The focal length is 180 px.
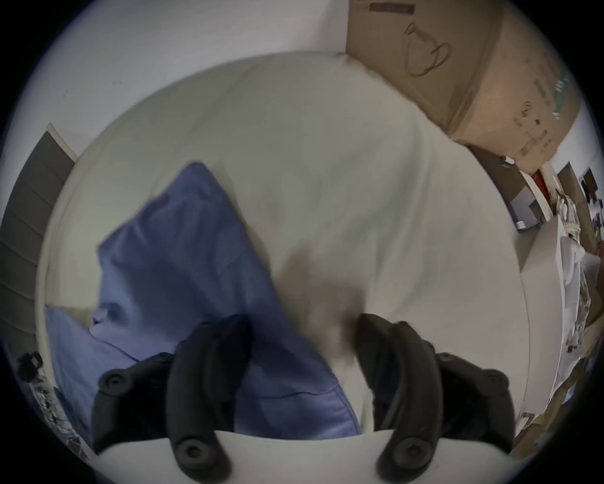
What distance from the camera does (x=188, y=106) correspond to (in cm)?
22.5

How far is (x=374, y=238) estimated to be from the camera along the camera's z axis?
0.401ft

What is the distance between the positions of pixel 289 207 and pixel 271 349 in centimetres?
9.9

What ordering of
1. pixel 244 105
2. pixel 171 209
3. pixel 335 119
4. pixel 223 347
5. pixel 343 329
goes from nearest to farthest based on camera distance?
pixel 223 347
pixel 343 329
pixel 171 209
pixel 335 119
pixel 244 105

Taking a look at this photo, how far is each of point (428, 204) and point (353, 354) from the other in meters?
0.140

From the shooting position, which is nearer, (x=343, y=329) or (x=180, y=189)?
(x=343, y=329)

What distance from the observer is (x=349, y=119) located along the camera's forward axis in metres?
0.179

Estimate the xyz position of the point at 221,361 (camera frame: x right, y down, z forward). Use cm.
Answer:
(-3.8, 5.6, 6.6)

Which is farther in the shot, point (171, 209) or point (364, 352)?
point (171, 209)

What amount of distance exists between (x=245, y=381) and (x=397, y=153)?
9.39 inches

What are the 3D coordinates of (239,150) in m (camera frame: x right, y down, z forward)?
(-0.063, -0.093, 0.160)

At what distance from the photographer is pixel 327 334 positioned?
0.100 meters

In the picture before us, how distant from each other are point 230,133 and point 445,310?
27.2 centimetres

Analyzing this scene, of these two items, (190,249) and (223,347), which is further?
(190,249)

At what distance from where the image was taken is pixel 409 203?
5.27 inches

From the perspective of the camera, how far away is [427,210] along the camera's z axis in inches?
5.19

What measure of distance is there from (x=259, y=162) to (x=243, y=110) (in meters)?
0.122

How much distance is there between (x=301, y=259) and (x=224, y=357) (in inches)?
2.96

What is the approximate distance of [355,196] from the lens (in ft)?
0.445

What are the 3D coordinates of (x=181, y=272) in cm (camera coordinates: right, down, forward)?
(-8.9, 2.2, 11.2)

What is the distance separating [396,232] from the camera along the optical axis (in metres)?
0.124

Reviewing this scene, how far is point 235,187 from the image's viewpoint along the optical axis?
14.2 cm

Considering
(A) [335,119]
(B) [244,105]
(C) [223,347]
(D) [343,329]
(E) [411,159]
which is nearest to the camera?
(C) [223,347]
